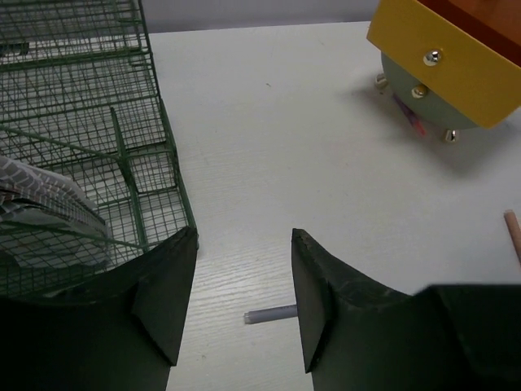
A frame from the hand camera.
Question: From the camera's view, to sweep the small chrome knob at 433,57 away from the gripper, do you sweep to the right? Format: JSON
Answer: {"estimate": "yes"}

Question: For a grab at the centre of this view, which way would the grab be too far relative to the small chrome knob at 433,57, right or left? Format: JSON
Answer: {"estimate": "left"}

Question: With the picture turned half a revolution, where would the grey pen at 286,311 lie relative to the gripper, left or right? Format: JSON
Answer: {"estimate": "left"}

